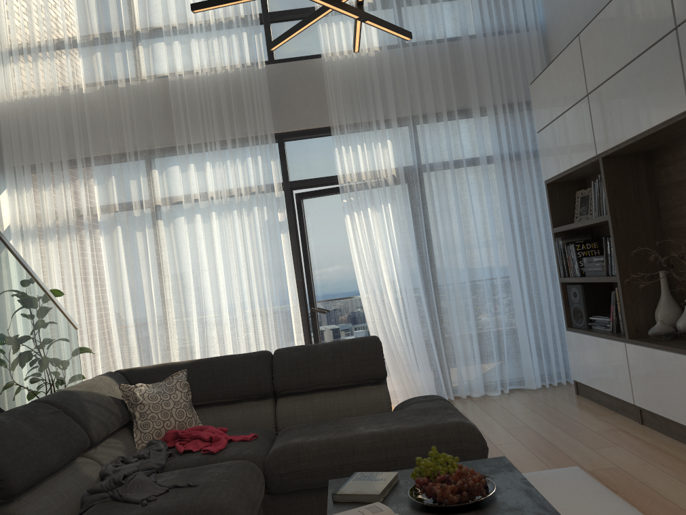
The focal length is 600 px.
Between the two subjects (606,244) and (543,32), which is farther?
(543,32)

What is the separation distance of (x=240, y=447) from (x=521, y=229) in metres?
3.26

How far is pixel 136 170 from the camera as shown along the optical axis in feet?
17.1

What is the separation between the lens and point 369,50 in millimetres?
5127

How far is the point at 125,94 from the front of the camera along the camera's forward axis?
201 inches

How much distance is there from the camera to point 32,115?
510cm

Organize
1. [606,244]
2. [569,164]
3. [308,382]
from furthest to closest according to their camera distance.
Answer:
[569,164] → [606,244] → [308,382]

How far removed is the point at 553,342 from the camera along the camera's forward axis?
5171mm

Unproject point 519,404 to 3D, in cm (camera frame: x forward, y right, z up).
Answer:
(463, 136, -113)

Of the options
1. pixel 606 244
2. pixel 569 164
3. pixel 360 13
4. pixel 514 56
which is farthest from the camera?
pixel 514 56

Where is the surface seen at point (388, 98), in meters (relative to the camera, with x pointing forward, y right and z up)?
(5.12, 0.38, 1.35)

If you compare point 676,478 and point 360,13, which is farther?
point 676,478

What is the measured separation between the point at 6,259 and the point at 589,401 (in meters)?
3.91

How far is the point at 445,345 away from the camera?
17.0 ft

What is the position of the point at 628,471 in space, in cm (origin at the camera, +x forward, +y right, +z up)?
(297, 141, -105)

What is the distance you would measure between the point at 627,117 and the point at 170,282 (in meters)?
3.62

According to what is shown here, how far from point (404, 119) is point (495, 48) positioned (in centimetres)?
105

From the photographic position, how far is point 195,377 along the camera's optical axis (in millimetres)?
3442

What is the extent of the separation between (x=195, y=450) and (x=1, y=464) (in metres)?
0.93

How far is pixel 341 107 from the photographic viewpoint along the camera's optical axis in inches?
201

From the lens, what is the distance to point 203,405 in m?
3.42

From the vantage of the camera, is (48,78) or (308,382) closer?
(308,382)

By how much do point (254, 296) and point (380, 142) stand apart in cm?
171
